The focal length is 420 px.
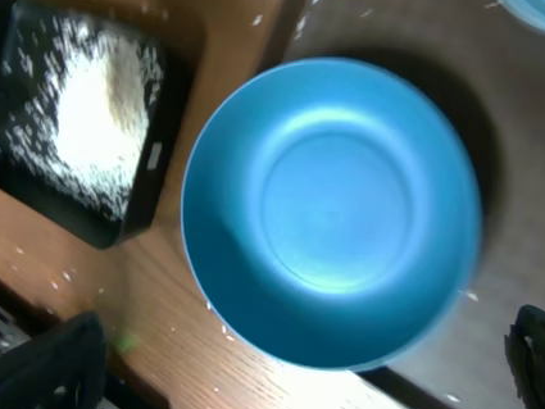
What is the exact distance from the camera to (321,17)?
1.003 feet

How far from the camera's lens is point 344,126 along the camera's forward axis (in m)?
0.298

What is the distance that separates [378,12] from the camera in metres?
0.286

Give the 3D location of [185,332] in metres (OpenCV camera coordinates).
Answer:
(-0.078, 0.117, 0.388)

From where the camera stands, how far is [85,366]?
0.289ft

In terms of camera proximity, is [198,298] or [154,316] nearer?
[198,298]

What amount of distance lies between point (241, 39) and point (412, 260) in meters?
0.220

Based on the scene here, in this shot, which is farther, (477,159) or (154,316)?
(154,316)

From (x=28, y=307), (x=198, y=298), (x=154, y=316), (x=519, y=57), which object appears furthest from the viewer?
(x=28, y=307)

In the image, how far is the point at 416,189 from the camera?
0.280 meters

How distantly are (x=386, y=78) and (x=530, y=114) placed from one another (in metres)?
0.095

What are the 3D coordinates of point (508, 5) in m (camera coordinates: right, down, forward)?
(0.150, -0.126, 0.249)

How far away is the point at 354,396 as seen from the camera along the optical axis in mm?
317

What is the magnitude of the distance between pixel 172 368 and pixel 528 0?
0.407 metres

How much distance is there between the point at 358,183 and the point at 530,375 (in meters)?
0.222

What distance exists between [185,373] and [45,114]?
0.299m

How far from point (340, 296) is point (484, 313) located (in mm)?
99

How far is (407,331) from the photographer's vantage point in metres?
0.253

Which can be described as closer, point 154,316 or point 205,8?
point 205,8

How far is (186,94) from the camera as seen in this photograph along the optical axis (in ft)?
1.193

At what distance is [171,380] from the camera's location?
1.311ft

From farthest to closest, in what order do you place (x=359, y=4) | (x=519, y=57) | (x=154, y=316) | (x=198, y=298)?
(x=154, y=316)
(x=198, y=298)
(x=359, y=4)
(x=519, y=57)

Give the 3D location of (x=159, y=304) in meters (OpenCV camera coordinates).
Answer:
(-0.104, 0.093, 0.399)
